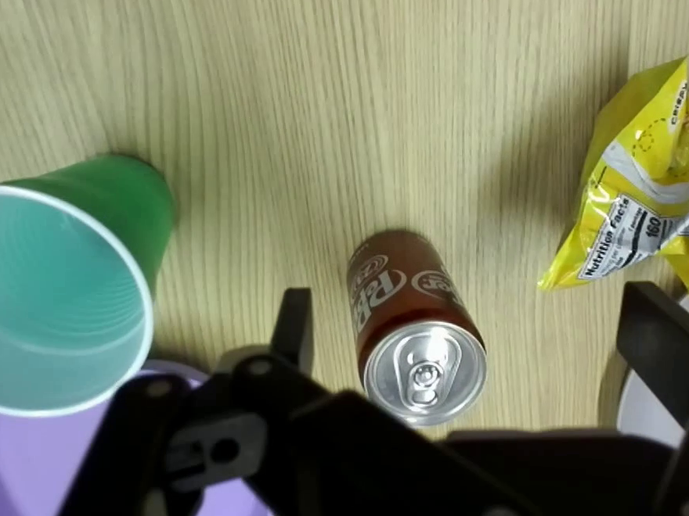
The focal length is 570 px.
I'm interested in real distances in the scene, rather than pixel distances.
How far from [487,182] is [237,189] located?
13.8cm

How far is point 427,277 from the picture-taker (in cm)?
27.3

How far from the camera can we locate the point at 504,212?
1.070ft

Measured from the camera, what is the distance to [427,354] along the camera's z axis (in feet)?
0.793

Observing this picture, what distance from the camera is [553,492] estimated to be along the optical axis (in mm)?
86

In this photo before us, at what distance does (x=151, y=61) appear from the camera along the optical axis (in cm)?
28.6

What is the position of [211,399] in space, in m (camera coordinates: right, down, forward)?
(-0.026, 0.028, 0.115)

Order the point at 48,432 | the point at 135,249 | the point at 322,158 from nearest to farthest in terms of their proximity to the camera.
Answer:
the point at 135,249 → the point at 322,158 → the point at 48,432

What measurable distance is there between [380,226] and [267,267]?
0.229 feet

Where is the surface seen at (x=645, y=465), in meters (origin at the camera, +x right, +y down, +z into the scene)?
(0.048, 0.033, 0.090)

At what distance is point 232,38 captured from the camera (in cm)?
28.4

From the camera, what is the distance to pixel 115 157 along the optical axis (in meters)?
0.291

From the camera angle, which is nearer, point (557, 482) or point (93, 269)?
point (557, 482)

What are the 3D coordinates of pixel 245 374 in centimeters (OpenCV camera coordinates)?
(-2.0, 2.3, 11.4)

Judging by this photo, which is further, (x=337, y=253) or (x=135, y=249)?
(x=337, y=253)

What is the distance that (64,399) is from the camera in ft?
0.724

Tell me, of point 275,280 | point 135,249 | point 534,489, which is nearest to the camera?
point 534,489

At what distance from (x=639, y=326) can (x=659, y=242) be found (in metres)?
0.145

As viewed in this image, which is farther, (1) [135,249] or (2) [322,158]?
(2) [322,158]

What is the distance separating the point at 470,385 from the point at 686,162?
15.3cm

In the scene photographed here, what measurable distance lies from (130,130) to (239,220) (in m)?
0.073

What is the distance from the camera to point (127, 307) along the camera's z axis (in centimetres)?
26.6

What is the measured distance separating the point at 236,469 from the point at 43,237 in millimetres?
207
